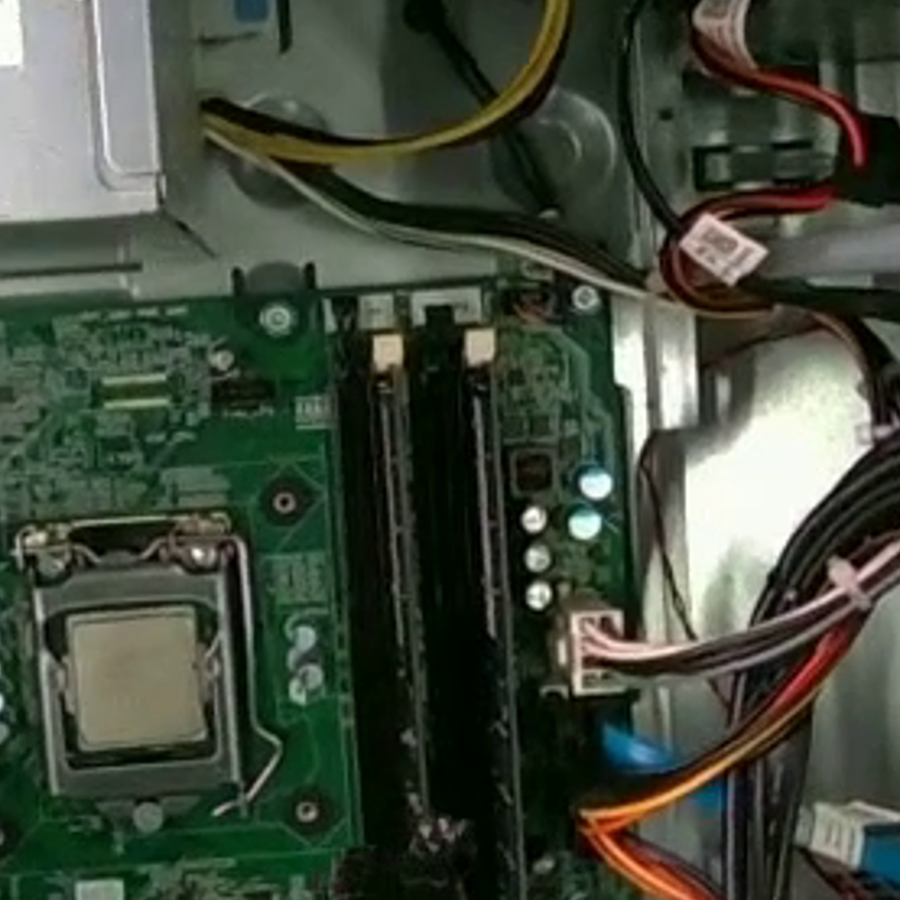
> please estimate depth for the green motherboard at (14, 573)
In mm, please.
305
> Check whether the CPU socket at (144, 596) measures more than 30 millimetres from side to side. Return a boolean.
true
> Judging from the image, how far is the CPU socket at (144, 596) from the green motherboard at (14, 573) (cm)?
3.2
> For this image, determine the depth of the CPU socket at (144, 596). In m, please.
0.301
